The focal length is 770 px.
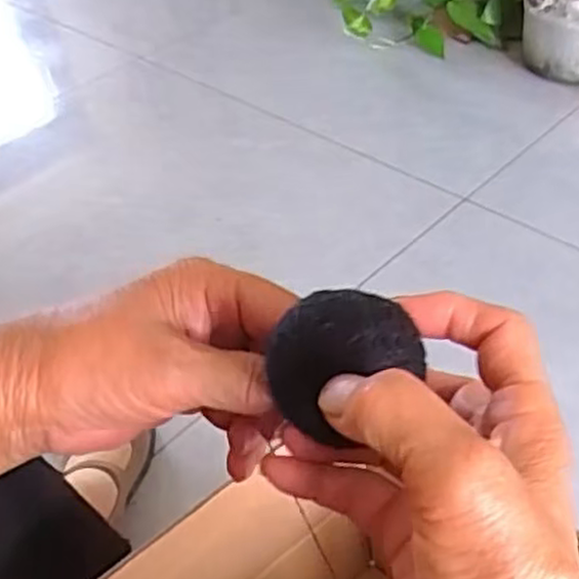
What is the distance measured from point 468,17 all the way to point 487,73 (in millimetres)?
125

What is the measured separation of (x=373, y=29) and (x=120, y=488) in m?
1.093

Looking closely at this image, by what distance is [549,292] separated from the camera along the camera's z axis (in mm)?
941

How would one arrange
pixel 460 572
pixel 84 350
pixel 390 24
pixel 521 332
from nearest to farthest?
1. pixel 460 572
2. pixel 521 332
3. pixel 84 350
4. pixel 390 24

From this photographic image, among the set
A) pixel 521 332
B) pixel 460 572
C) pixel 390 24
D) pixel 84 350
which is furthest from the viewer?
pixel 390 24

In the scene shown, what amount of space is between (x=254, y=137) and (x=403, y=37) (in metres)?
0.449

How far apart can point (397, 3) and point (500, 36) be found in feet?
0.751

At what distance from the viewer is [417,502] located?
20.3 centimetres

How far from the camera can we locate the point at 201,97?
1.552 m

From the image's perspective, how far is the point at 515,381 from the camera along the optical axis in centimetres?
24.8

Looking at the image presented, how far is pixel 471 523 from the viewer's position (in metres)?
0.194

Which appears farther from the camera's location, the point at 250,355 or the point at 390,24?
the point at 390,24

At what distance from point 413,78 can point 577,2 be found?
0.326m

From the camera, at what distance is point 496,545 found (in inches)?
7.56

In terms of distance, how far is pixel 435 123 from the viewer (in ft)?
4.510

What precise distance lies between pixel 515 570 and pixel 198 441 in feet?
2.288

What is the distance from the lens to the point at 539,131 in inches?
49.41

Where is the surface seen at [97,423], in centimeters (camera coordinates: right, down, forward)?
(-7.1, 5.1, 29.7)

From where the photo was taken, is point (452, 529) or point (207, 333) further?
point (207, 333)

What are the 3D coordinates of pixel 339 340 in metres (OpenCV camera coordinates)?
(0.017, 0.017, 0.246)

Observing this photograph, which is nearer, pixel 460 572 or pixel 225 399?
pixel 460 572

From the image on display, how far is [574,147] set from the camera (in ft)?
4.061

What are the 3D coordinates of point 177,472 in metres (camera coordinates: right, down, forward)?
(-0.120, 0.203, 0.857)
